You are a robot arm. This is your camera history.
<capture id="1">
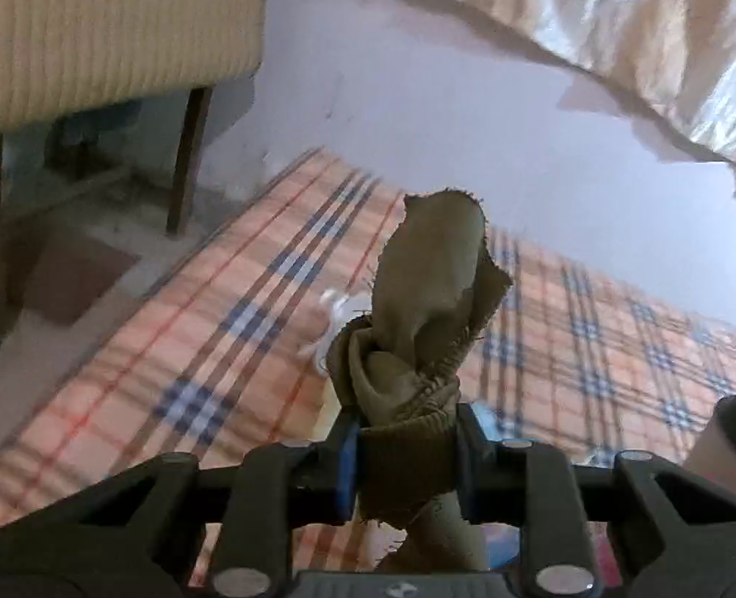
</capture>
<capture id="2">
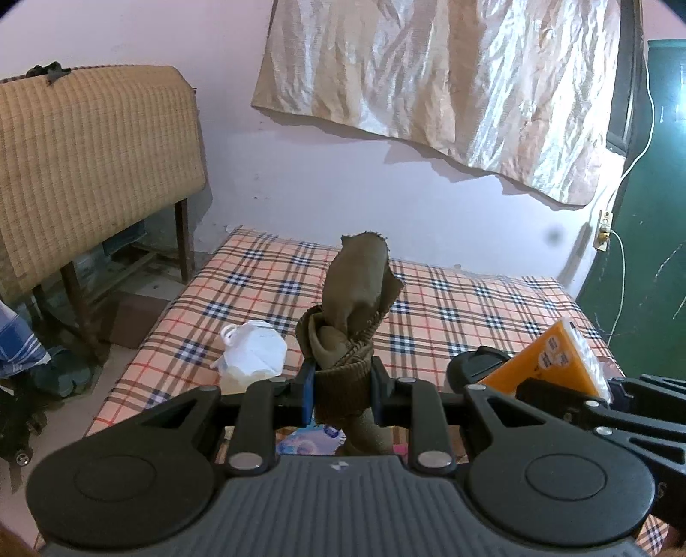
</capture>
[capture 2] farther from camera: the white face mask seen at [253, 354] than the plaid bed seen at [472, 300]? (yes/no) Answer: No.
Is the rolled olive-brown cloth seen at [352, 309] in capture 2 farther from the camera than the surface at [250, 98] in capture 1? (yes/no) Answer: No.
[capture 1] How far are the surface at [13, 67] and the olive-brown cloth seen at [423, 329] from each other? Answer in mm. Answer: 632 mm.
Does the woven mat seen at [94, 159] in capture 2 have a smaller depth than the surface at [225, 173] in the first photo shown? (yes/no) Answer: Yes.
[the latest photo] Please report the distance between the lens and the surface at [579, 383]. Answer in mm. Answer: 118 mm.
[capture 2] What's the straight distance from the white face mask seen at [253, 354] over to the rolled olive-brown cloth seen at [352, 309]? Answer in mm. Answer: 244 mm.
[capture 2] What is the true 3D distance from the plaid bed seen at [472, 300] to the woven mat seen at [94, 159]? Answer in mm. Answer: 897 mm.
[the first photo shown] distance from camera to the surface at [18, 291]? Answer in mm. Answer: 914 mm.
